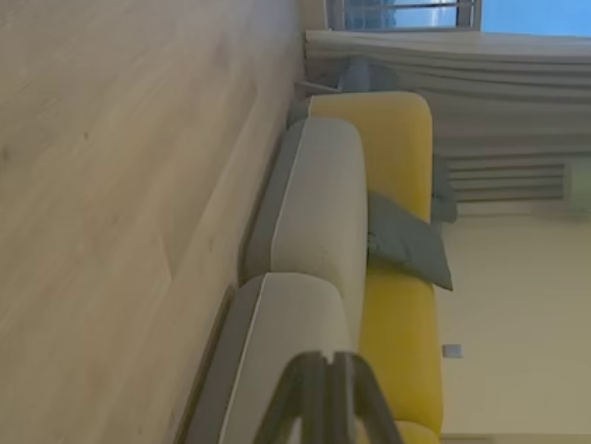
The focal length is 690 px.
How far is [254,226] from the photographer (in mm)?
2469

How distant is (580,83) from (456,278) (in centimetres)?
138.3

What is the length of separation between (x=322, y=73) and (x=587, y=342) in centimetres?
206.7

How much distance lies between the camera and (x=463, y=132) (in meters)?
4.198

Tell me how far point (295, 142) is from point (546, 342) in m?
1.536

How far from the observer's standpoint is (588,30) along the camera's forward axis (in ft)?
14.336

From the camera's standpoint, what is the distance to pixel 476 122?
4.163 meters

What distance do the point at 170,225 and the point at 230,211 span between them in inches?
22.77

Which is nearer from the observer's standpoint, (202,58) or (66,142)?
(66,142)

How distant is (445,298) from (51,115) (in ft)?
9.148

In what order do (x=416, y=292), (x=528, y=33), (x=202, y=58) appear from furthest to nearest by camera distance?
(x=528, y=33)
(x=416, y=292)
(x=202, y=58)

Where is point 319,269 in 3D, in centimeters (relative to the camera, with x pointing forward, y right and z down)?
(214.9, 7.0, 15.1)

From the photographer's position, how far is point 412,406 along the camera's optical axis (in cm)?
239.2

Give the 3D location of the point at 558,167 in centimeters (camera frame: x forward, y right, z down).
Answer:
(422.9, 163.2, -33.6)

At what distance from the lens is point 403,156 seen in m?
3.283

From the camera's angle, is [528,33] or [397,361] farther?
[528,33]

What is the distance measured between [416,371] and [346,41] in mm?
2163

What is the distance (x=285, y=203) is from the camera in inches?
95.77

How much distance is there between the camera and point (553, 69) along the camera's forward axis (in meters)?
3.946

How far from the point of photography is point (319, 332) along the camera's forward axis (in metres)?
1.812

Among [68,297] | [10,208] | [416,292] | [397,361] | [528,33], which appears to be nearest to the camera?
[10,208]

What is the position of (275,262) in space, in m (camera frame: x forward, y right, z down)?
(2.161, -0.066, 0.130)

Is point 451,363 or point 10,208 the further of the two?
point 451,363
